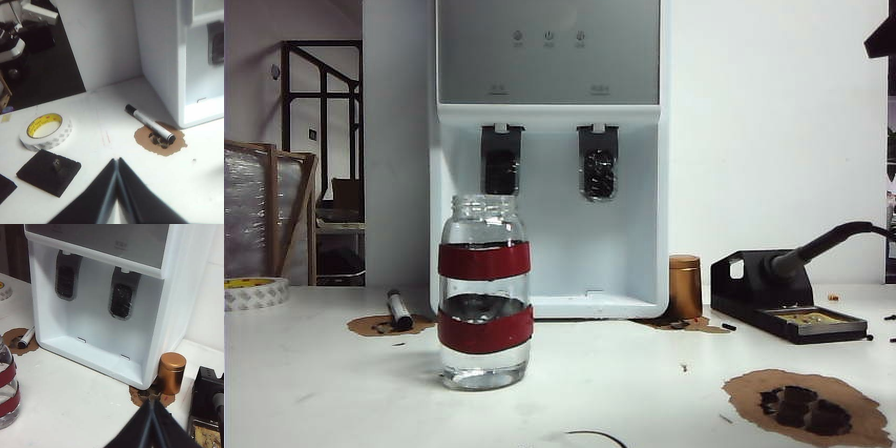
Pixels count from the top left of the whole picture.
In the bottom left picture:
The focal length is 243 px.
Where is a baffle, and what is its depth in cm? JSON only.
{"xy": [122, 299], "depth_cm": 37.0}
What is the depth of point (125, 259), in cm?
32.6
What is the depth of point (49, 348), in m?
0.484
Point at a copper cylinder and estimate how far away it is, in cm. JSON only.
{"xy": [171, 373], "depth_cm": 41.8}
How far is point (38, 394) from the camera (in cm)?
39.3
